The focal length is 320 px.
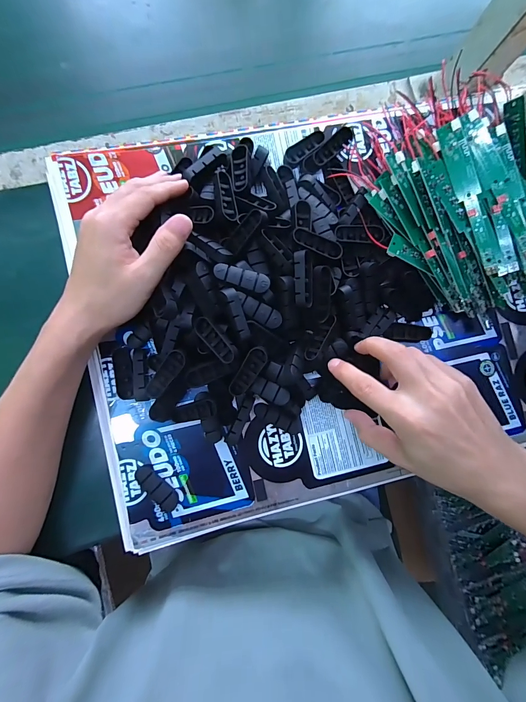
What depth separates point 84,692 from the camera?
23.1 centimetres

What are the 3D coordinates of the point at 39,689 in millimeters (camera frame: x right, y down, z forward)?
(-149, 225, 211)

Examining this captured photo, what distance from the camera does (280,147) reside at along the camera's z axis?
331 millimetres

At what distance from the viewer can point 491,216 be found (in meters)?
0.298

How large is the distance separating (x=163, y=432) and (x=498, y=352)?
0.356 meters

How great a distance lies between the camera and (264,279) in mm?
270

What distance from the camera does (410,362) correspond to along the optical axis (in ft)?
0.819

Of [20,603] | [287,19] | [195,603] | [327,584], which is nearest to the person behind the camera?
[20,603]

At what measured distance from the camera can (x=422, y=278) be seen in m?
0.315

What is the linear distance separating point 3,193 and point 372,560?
0.552 meters

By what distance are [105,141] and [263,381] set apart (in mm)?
294

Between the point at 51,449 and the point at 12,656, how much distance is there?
135 millimetres

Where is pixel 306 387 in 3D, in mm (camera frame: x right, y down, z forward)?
(40, 35, 298)

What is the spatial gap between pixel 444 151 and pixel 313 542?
1.512 feet

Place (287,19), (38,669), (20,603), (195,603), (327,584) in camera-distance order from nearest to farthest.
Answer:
1. (38,669)
2. (20,603)
3. (195,603)
4. (327,584)
5. (287,19)

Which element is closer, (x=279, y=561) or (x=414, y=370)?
(x=414, y=370)

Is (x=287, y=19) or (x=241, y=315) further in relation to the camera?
(x=287, y=19)

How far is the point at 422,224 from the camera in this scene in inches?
11.69

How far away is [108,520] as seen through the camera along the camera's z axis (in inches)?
11.84

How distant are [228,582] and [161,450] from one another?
17.1cm

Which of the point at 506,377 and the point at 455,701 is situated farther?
the point at 506,377

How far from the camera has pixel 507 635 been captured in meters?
0.621

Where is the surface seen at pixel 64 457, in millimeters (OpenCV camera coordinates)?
(-183, 98, 293)
